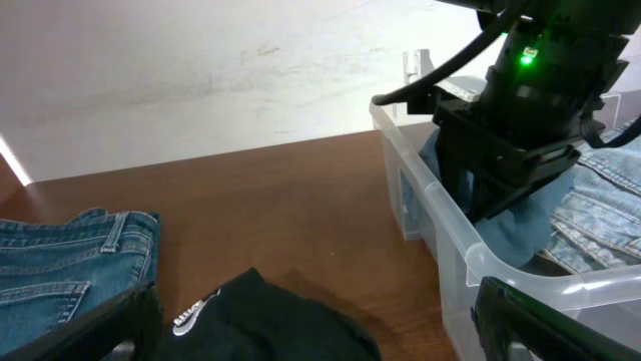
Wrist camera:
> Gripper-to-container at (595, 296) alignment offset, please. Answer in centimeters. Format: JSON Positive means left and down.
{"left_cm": -10.8, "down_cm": 2.3}
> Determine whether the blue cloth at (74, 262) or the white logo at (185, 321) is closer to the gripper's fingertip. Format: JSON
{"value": "white logo"}
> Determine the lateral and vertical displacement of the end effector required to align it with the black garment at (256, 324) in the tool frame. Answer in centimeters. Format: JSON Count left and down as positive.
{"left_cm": 4.7, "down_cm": 12.6}
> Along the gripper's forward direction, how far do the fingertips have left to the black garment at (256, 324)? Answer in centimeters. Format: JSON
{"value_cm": 9.7}
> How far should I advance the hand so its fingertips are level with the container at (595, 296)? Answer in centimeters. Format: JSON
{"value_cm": 2.3}
